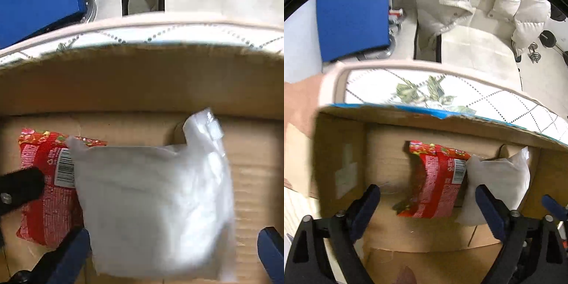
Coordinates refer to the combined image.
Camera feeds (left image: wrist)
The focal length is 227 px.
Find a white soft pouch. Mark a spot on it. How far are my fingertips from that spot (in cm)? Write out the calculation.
Where the fingertips would meet: at (174, 228), depth: about 12.9 cm
White soft pouch: at (155, 207), depth: about 12.6 cm
Forward = object depth - fingertip depth = 12.6 - 12.9 = -0.3 cm
Right of the fingertips: about -1.1 cm
Down from the fingertips: about -1.4 cm
Straight-line distance = sqrt(forward^2 + right^2 + down^2) = sqrt((-0.3)^2 + (-1.1)^2 + (-1.4)^2) = 1.8 cm
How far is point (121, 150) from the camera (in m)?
0.135
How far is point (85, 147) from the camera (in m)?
0.140
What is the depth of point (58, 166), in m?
0.158
